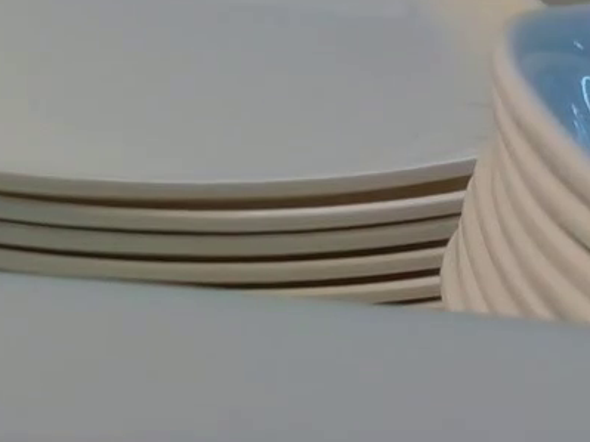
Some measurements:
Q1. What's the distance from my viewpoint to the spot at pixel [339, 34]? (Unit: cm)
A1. Approx. 39.0 cm.

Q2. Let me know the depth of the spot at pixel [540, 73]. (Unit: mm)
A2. Approx. 242 mm.

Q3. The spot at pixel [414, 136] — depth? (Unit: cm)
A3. Approx. 34.0 cm.

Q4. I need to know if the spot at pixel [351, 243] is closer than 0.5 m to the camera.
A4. Yep.

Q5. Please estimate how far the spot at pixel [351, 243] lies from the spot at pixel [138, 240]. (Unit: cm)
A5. Approx. 4.8 cm.

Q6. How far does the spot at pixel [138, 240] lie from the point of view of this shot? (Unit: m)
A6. Approx. 0.291 m.

